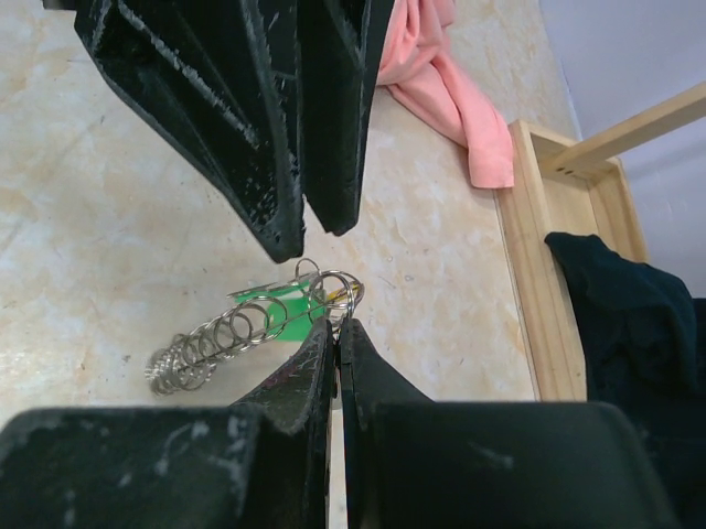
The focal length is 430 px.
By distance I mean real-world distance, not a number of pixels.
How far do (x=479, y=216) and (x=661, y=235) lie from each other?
0.971ft

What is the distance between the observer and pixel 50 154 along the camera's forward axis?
0.249m

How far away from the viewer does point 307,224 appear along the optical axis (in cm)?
33.8

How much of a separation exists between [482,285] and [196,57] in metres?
0.376

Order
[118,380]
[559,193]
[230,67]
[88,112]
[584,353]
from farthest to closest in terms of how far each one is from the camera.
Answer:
1. [559,193]
2. [584,353]
3. [88,112]
4. [118,380]
5. [230,67]

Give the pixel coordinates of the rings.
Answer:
(221,343)

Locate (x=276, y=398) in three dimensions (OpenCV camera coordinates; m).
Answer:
(-0.014, 0.024, 0.080)

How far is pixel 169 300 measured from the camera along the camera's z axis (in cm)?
26.5

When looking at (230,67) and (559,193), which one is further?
(559,193)

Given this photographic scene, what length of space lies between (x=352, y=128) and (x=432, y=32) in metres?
0.319

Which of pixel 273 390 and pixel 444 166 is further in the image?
pixel 444 166

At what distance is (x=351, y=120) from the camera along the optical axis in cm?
13.3

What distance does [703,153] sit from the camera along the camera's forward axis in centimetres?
53.4

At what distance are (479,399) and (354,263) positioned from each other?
0.172m

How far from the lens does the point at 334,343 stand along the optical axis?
0.124m

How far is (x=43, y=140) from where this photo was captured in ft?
0.817

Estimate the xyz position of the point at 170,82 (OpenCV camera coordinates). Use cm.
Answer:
(-5.3, -5.4, 12.4)

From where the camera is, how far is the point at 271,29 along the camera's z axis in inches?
3.86
